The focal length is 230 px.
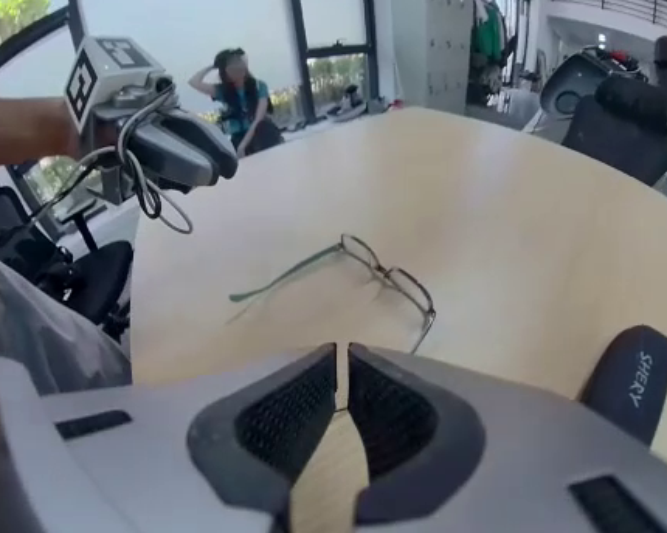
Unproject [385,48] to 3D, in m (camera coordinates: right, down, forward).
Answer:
(0.538, -2.271, 1.794)

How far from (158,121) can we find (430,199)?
1.199 ft

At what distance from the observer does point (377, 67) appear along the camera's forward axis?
2038mm

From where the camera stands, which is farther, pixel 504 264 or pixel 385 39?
pixel 385 39

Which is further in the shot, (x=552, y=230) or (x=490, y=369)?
(x=552, y=230)

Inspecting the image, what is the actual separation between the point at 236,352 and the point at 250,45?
2.30m

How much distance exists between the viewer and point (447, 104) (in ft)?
6.70

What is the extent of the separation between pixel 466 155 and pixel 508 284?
0.34 metres

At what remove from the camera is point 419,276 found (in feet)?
0.80

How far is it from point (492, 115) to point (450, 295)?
11.449ft

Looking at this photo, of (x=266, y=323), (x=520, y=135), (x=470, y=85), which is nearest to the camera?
(x=266, y=323)

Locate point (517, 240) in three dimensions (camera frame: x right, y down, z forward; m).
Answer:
(0.236, -0.026, 0.252)

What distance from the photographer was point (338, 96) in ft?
6.92

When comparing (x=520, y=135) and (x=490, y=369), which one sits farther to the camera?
(x=520, y=135)

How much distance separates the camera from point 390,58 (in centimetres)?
182.7

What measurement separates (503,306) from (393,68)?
2.74 m

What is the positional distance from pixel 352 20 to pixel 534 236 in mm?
2782

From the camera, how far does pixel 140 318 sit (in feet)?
0.81

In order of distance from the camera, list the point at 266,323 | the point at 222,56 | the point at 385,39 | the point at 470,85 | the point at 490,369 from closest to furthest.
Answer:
the point at 490,369 < the point at 266,323 < the point at 222,56 < the point at 385,39 < the point at 470,85

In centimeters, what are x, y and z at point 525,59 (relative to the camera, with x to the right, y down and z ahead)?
(311.0, -320.6, 218.0)

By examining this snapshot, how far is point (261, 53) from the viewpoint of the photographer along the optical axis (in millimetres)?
1465

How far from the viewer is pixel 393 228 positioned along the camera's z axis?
29.9cm

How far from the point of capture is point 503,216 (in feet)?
0.94
